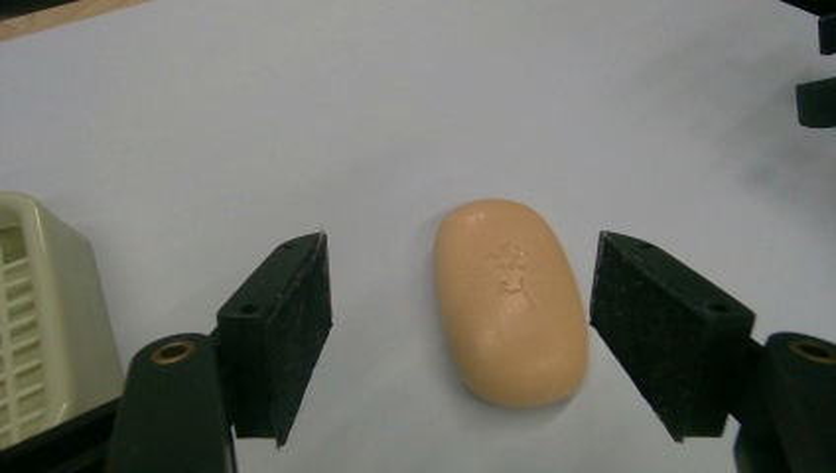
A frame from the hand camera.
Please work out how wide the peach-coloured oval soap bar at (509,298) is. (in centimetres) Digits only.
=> 5.5
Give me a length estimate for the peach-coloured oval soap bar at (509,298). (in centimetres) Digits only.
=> 8.7
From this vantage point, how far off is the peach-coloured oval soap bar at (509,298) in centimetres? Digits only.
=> 16.3
